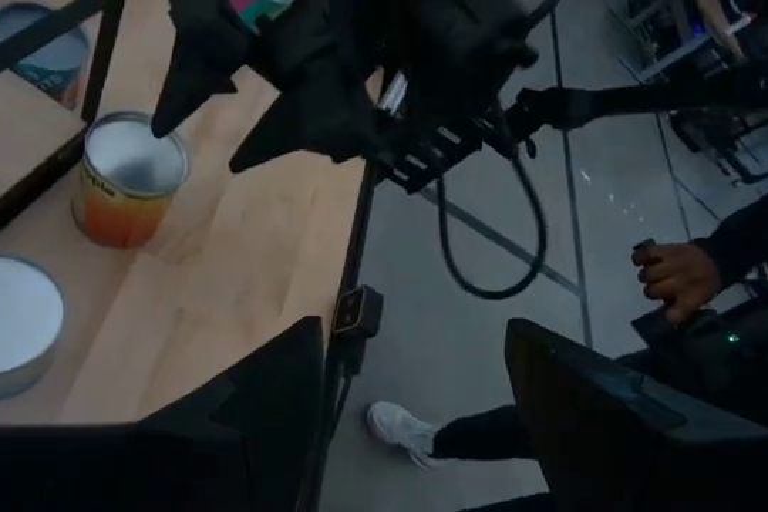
Which way should the gripper drift, right or left, to steer clear of the orange-red can at column 134, row 169?
Options: left | right
Answer: right
In a coordinate system for this image where y increases upward, would the teal-sided can at column 51, row 68 get a higher y value than the orange-red can at column 134, row 169?
Options: no | yes
Answer: yes
If a hook dragged the orange-red can at column 134, row 169 horizontally until it lined up with the picture's centre, would it move left or right?
Options: left | right
Answer: right
